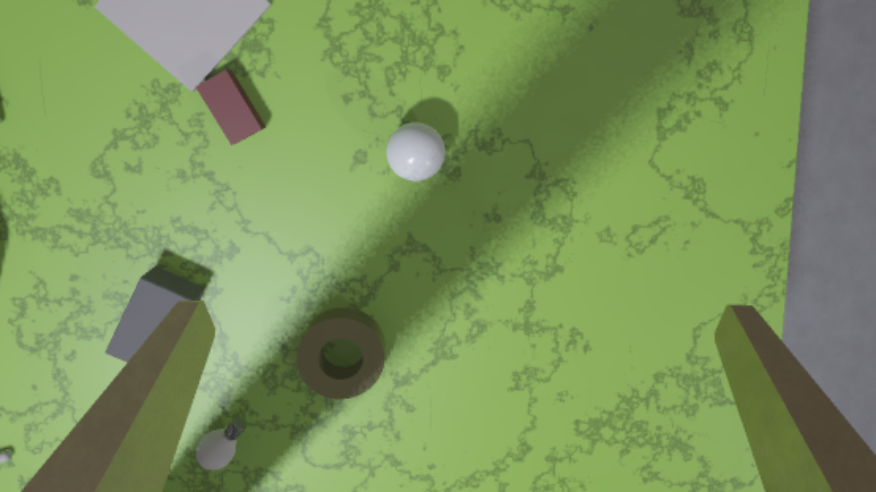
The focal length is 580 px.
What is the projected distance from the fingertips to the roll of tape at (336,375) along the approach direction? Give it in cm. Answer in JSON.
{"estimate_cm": 16.9}
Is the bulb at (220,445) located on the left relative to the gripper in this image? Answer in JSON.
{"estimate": true}
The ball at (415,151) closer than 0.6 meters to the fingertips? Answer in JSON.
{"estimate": true}
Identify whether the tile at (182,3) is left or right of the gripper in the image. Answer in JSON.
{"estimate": "left"}
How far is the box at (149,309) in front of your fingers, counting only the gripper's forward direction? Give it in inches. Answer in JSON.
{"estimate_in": 7.0}
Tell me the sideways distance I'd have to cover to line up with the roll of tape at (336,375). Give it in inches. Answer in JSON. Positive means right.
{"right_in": -3.6}
